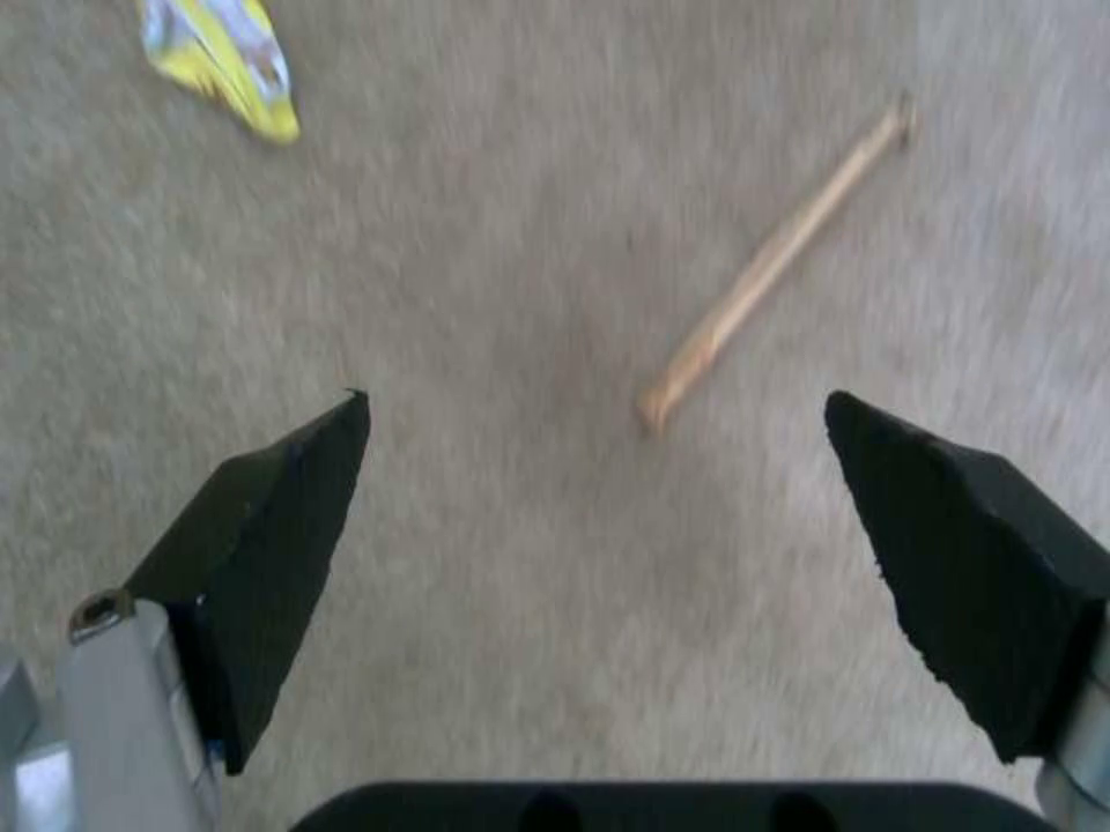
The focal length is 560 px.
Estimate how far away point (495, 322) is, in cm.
35.5
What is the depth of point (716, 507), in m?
0.37
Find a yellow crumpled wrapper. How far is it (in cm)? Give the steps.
Position in the image: (227, 57)
Opposite edges: (158, 72), (289, 72)
Size in pixels = 289 - 158 = 131 px
Real size: about 7.5 cm
Distance = focal length * real size / size in pixels = 560 * 7.5 / 131 = 32.1 cm
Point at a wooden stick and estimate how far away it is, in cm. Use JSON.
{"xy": [770, 265], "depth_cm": 37.2}
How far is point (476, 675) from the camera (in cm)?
35.5
